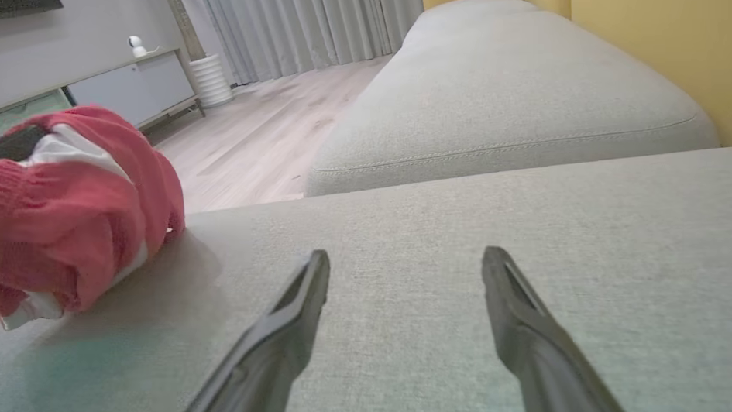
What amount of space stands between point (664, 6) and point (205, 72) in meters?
3.153

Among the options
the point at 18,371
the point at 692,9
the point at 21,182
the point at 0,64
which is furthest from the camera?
the point at 0,64

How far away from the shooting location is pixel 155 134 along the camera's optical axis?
2871 millimetres

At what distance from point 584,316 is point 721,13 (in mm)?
542

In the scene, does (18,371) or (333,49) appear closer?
(18,371)

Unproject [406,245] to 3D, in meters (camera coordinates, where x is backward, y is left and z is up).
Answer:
(-0.253, -0.027, -0.027)

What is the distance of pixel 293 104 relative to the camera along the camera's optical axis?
2.606 meters

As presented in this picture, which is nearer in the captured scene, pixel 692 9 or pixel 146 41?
pixel 692 9

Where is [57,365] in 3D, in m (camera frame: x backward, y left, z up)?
(-0.243, 0.192, -0.099)

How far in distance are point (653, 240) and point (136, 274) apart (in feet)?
1.207

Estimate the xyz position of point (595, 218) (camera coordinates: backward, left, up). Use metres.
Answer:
(-0.233, -0.147, -0.008)

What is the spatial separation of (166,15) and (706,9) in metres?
3.580

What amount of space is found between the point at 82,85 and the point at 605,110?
8.181ft

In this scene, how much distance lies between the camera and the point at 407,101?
63.2 cm

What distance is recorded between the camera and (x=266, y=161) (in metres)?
1.742

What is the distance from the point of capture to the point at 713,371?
0.131 m

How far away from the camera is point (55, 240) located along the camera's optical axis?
207mm

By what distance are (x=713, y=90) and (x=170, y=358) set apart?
2.226 feet

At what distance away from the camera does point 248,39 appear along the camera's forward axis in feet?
12.275

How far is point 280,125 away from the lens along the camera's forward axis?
2.219 metres

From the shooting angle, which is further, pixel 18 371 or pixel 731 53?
pixel 731 53

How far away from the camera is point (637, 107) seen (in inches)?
17.77

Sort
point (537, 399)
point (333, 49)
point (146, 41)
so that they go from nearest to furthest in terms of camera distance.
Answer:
1. point (537, 399)
2. point (146, 41)
3. point (333, 49)
